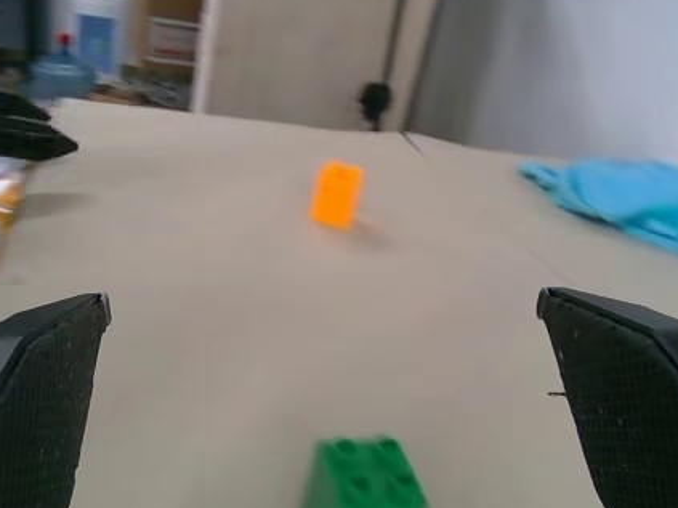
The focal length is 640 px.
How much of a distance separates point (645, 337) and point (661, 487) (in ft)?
0.058

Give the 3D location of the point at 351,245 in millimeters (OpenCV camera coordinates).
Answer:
(8, -6, 464)

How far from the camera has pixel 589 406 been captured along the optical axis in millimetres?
92

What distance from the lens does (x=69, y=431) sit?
8.3 cm

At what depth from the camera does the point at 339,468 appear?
210mm

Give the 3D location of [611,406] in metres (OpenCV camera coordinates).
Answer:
(0.036, 0.020, 0.086)

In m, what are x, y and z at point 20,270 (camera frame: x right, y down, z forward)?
(-0.177, 0.009, 0.340)

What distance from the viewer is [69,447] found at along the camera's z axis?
0.083 meters

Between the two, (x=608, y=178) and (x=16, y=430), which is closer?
(x=16, y=430)

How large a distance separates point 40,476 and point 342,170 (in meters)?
0.425

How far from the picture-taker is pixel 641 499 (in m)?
0.078

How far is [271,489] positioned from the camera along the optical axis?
0.800 feet

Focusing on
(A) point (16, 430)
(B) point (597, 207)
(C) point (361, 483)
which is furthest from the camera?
(B) point (597, 207)

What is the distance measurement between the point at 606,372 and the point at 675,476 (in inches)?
0.69

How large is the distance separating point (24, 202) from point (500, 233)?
0.386 meters

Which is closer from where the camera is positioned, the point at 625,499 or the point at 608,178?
the point at 625,499

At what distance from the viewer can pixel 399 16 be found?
3.957 feet

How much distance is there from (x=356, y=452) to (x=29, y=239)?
10.19 inches

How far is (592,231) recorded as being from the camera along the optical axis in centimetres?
63.3

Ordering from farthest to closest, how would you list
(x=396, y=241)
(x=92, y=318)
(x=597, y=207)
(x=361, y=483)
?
1. (x=597, y=207)
2. (x=396, y=241)
3. (x=361, y=483)
4. (x=92, y=318)

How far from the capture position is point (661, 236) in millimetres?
633

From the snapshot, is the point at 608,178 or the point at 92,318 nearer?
the point at 92,318
